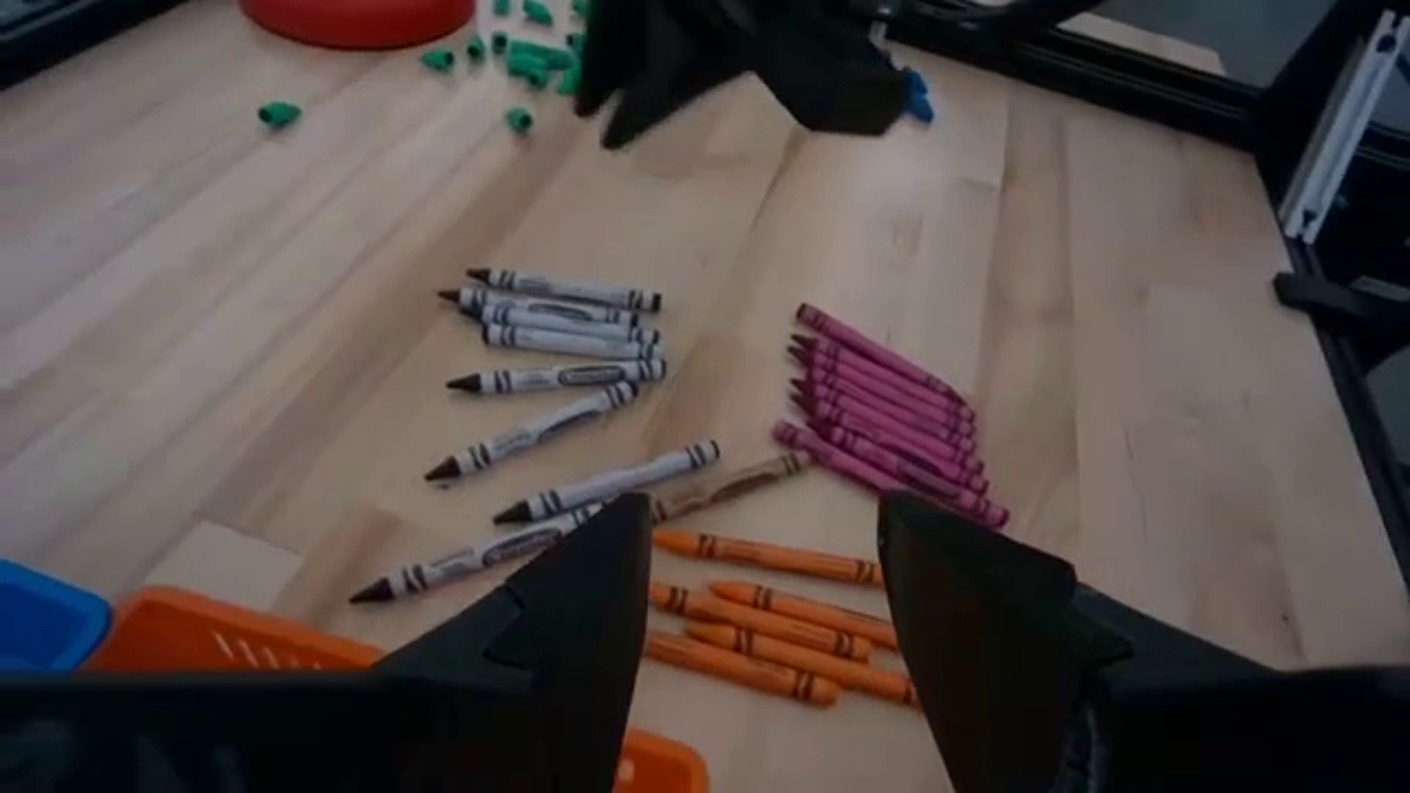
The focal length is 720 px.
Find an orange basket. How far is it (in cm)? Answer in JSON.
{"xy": [179, 631], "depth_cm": 17.9}
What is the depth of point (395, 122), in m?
0.41
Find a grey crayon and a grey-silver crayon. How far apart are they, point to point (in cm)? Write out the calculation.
Grey crayon: at (551, 503), depth ≈ 26.9 cm
Grey-silver crayon: at (540, 428), depth ≈ 29.0 cm
Gap in the image plane ≈ 2.9 cm
Depth gap = 29.0 − 26.9 = 2.1 cm
Total distance = √(gap in the image plane² + depth gap²) = √(2.9² + 2.1²) = 3.6 cm
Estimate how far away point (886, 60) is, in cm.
23.2
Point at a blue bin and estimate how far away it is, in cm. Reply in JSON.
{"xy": [56, 617], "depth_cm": 17.5}
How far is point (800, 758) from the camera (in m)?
0.23
